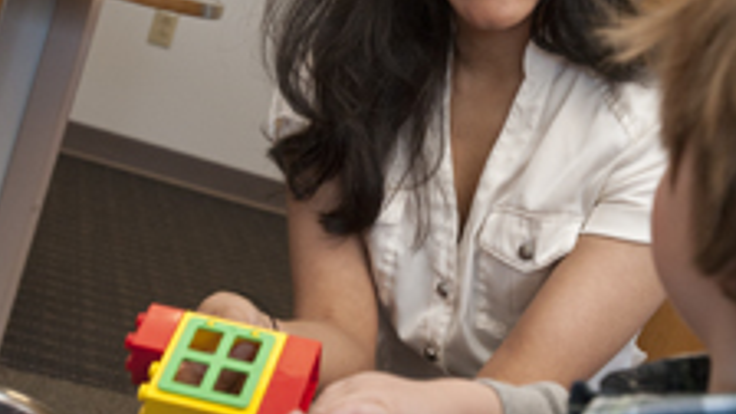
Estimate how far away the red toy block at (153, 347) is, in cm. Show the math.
Edge pixels: (175, 307), (133, 384)
Real size ≈ 5.4 cm
Apparent size = √((175 − 133)² + (384 − 307)²) = 88 px
Focal length ≈ 1270 px
Depth = focal length × real size ÷ apparent size = 1270 × 5.4 ÷ 88 = 77.9 cm
